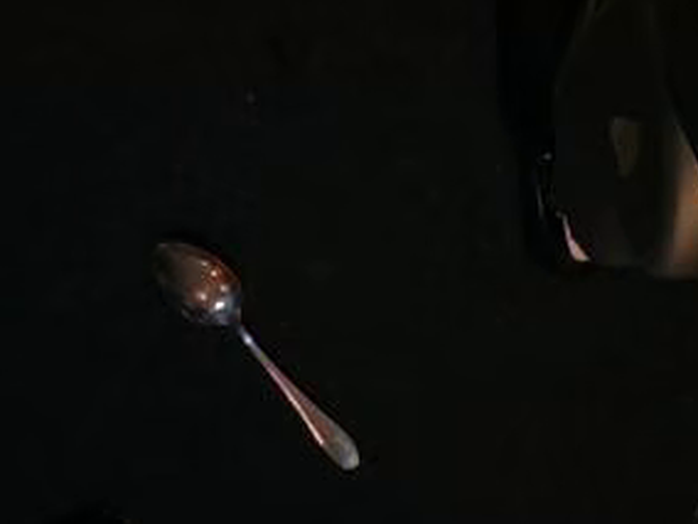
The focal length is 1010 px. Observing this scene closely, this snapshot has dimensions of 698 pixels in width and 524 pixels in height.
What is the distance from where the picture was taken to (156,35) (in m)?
0.44

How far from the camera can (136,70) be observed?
0.45 meters

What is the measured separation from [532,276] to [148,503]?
0.21m

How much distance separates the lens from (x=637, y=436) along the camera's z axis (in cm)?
48.4

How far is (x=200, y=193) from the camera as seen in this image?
17.95 inches

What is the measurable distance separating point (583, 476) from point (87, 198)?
0.27 m

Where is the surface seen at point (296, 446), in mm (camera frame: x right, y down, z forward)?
(-25, 90, 482)

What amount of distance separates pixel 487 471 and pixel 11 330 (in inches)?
9.33

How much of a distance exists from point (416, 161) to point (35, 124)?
0.552 feet

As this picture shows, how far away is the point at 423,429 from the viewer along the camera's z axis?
1.580ft

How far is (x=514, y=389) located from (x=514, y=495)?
0.06 meters

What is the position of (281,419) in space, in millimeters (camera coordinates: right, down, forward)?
(-32, 76, 479)

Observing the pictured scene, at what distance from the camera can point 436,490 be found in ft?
1.60

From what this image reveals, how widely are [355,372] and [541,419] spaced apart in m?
0.09

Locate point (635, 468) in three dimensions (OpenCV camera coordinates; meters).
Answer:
(0.141, 0.102, 0.487)

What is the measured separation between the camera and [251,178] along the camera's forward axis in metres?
0.46

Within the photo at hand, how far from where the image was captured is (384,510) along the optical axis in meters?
0.49

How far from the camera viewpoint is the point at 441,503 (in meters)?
0.49
